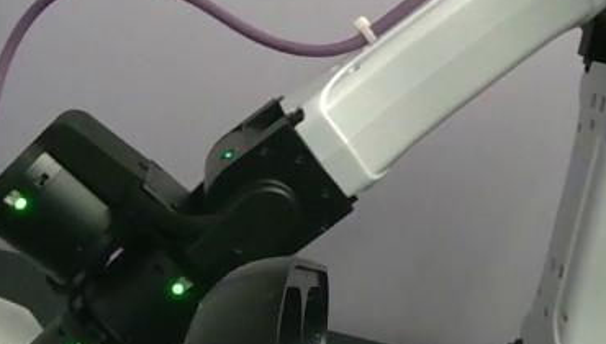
Work out which of the spot at x=218, y=84 and the spot at x=362, y=94 is closer to the camera.
Answer: The spot at x=362, y=94.
Work out which of the spot at x=343, y=238 and the spot at x=46, y=266 is closer to the camera.
Answer: The spot at x=46, y=266.
Work out which of the spot at x=302, y=118 and the spot at x=182, y=128 is closer to the camera.
Answer: The spot at x=302, y=118.
Tell me the distance from the viewpoint to the spot at x=549, y=33.
Answer: 35.3 cm.
Estimate how far the spot at x=549, y=33 lies from the spot at x=362, y=94 in the physical scene.
Answer: 10.3 cm.
